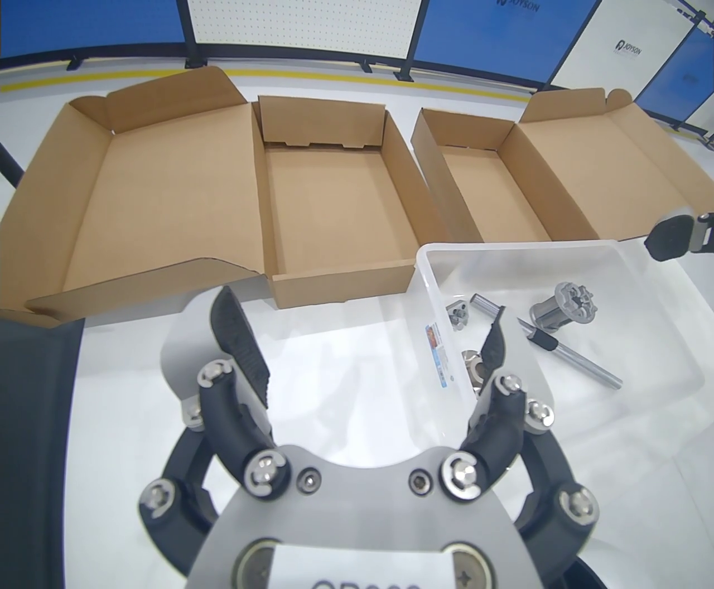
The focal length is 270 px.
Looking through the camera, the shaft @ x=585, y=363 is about 333 mm away.
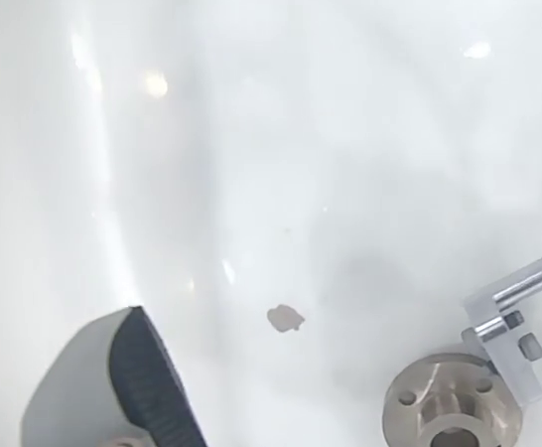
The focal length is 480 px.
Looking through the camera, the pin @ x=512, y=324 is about 159 mm away.
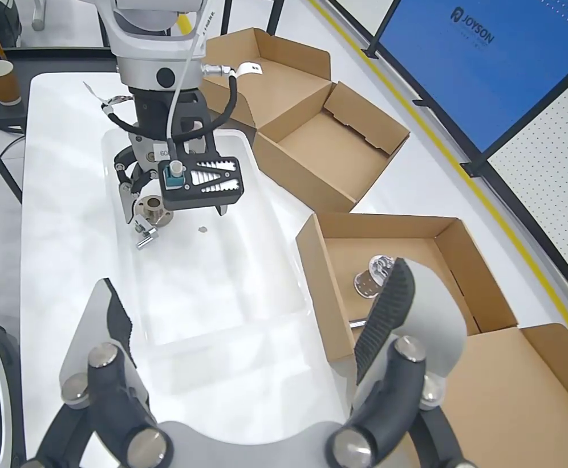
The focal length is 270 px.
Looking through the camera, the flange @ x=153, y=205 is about 397 mm away.
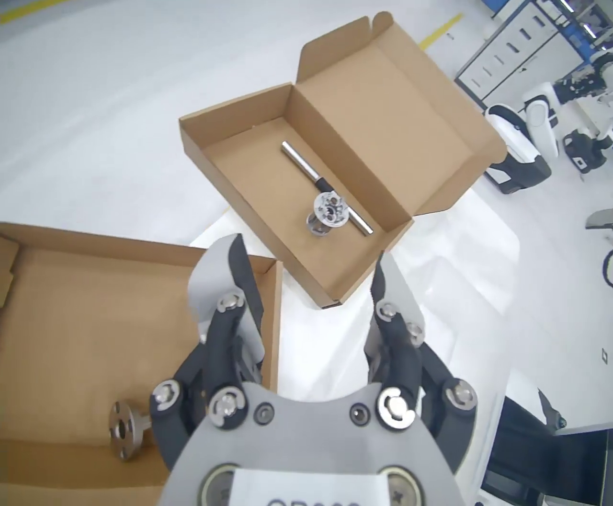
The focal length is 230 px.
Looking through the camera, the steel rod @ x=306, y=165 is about 403 mm away.
